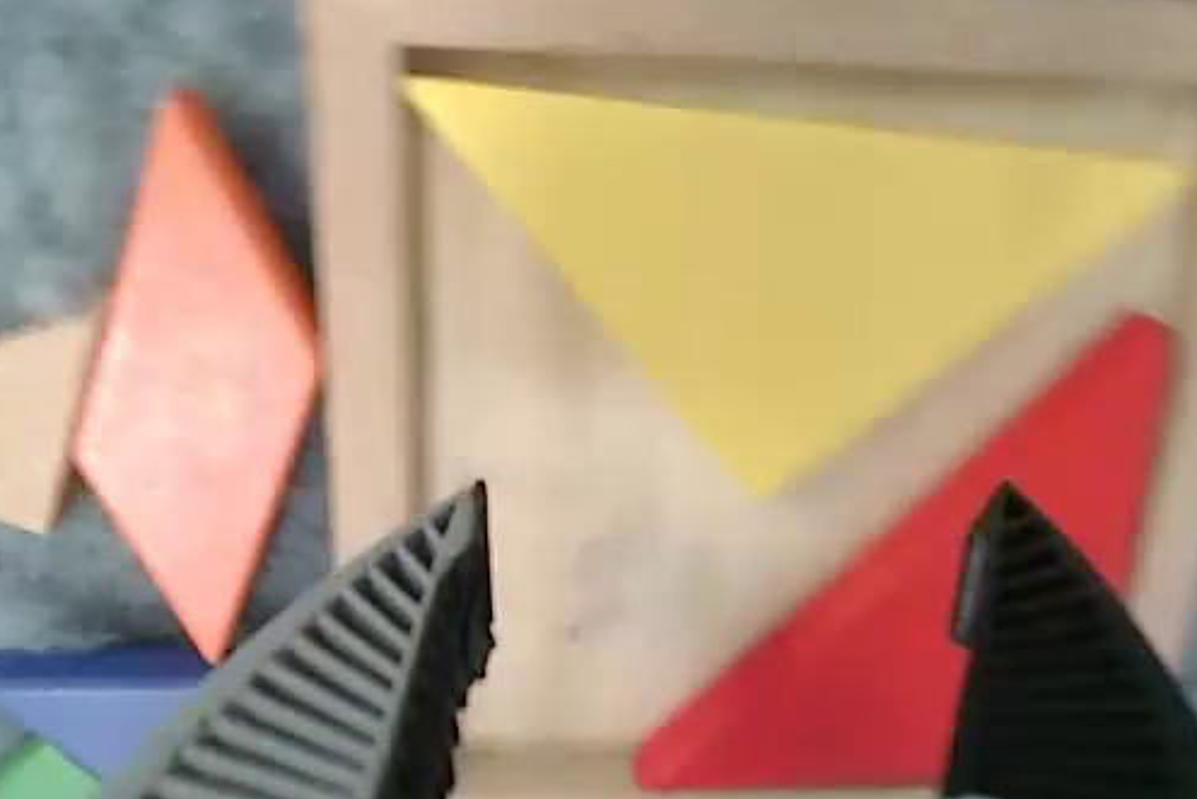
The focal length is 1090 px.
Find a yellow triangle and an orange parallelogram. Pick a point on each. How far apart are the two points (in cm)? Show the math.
Yellow triangle: at (797, 259), depth ≈ 13.7 cm
Orange parallelogram: at (194, 368), depth ≈ 13.5 cm
Offset across the image ≈ 7.6 cm
Depth offset = 13.7 − 13.5 = 0.2 cm
Distance = √(offset across the image² + depth offset²) = √(7.6² + 0.2²) = 7.6 cm
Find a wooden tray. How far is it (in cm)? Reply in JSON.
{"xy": [797, 6], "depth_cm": 12.6}
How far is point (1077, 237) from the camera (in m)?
0.139
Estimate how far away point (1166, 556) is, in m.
0.158
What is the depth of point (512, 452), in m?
0.148
